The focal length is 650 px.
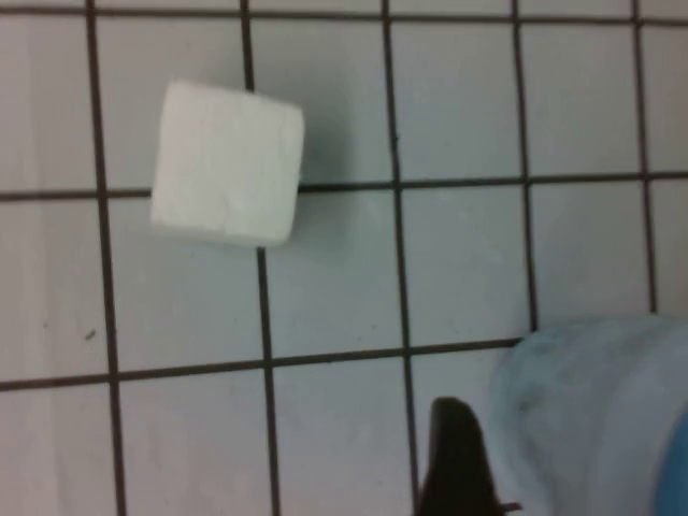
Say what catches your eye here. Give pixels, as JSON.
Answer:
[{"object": "cup", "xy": [602, 420]}]

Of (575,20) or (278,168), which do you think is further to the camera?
(575,20)

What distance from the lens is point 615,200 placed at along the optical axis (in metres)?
0.34

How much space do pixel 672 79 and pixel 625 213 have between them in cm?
7.7

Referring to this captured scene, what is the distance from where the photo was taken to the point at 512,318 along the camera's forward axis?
33.1 centimetres

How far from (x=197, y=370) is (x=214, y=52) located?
14.8cm

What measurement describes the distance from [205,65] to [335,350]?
0.15 meters

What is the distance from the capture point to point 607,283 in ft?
1.12

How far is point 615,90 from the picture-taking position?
34.2 centimetres

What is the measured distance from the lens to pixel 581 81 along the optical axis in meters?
0.34

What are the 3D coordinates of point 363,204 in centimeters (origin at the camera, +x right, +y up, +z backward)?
(1.4, 3.0, -31.5)

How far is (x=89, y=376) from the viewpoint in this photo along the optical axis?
0.30 metres

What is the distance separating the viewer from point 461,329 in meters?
0.33

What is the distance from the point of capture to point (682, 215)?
0.35 m

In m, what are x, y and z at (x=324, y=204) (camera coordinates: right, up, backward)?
(-0.005, 0.029, -0.309)

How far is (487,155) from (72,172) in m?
0.20
